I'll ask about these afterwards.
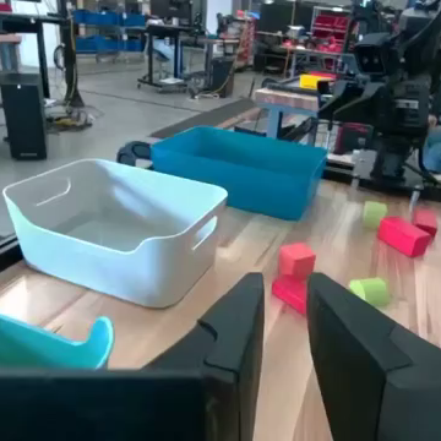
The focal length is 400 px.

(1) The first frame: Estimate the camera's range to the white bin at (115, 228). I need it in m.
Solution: 0.490
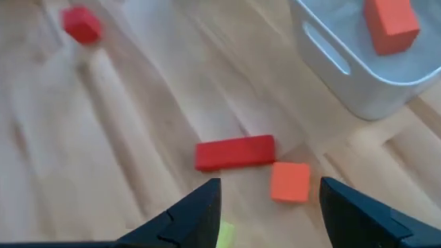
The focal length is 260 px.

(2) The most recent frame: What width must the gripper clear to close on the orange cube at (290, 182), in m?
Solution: 0.031
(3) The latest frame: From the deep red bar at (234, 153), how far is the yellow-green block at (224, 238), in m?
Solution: 0.076
